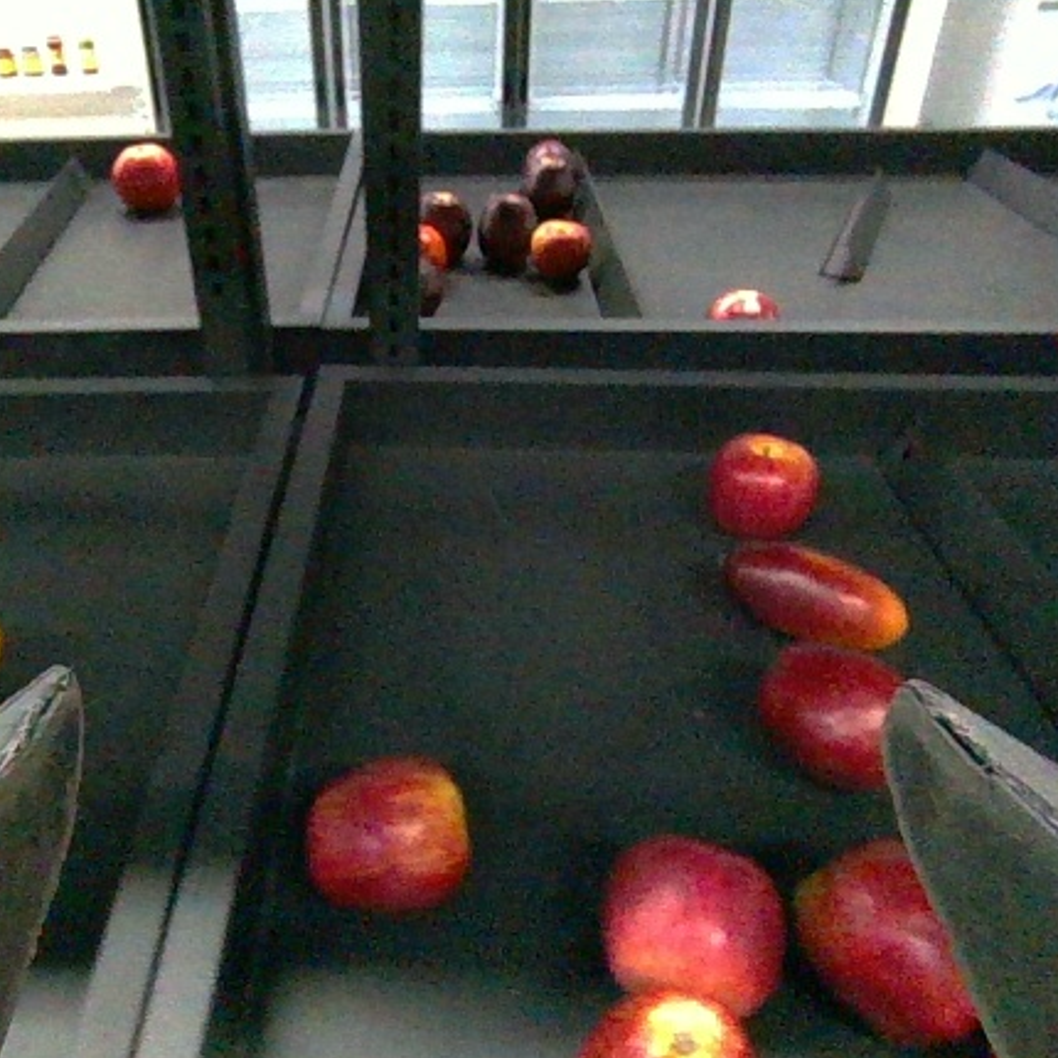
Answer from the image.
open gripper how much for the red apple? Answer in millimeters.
83

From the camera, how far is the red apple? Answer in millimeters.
489

